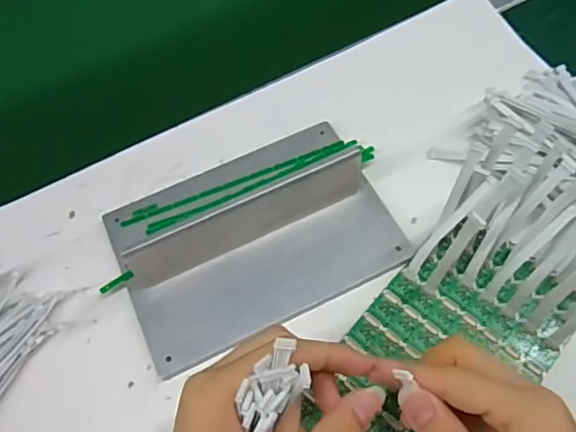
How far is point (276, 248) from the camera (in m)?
0.356
